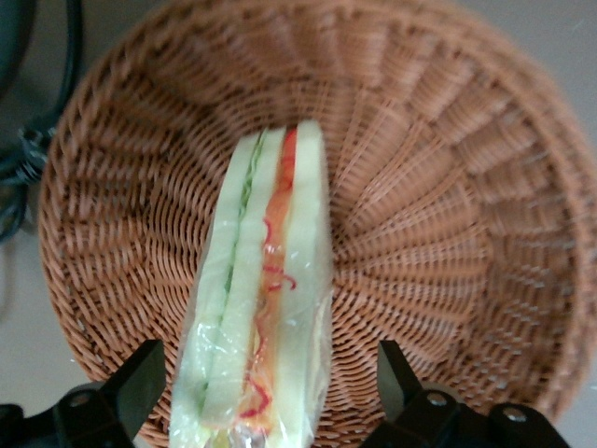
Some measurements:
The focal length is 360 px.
Prompt: Which sits closer to the camera, pixel x=330, y=290 or pixel x=292, y=336, in this frame?
Response: pixel x=292, y=336

Prompt: Need to know how much deeper pixel x=153, y=179 is than pixel x=158, y=16. Answer in cm. Leave out the unit.
Response: 6.6

Prompt: Which is closer to the camera if you compare pixel x=531, y=118 and pixel x=101, y=369?
Response: pixel x=531, y=118

Prompt: Is distance camera to pixel x=538, y=326 smaller than 8 cm?
Response: no

Prompt: Measure pixel x=292, y=336 to pixel x=330, y=290, straight line. Answer in cm. Leave out the unit.
Response: 4.5

